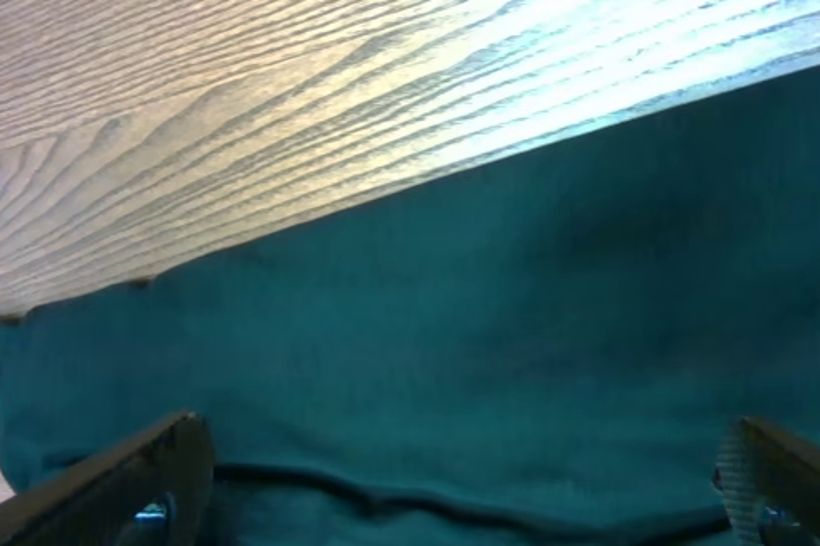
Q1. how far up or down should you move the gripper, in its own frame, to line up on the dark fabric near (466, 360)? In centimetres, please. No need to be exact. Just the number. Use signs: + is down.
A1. 9

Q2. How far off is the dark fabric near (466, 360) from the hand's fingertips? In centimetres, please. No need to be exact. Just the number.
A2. 18

